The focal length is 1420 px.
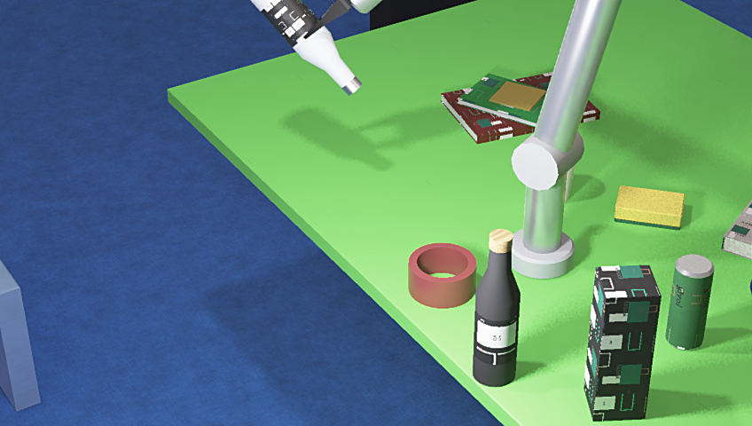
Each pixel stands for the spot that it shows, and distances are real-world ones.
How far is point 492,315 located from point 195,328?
1.65 m

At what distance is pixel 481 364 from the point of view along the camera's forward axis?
6.295 feet

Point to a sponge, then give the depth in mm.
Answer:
(649, 208), 2245 mm

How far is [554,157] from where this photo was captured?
2.02 meters

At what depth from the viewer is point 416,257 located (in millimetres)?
2102

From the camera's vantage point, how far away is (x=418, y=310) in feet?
6.81

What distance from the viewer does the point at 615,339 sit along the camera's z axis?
5.893 ft

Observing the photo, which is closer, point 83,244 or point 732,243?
point 732,243

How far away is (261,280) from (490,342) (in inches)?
68.05

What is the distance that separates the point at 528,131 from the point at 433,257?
0.46 metres

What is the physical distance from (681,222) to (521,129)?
0.36 m

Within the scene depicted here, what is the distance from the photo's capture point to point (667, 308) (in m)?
2.08

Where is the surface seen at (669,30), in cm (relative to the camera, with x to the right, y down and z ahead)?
(58.7, -36.4, 282.8)

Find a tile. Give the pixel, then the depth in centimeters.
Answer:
(518, 96), 254.9 centimeters

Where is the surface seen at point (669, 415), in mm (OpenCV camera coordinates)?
(391, 269, 1882)

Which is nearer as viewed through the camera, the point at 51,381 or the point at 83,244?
the point at 51,381

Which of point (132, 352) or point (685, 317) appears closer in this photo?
point (685, 317)

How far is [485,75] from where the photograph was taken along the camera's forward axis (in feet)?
8.60

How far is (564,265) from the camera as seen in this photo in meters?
2.13
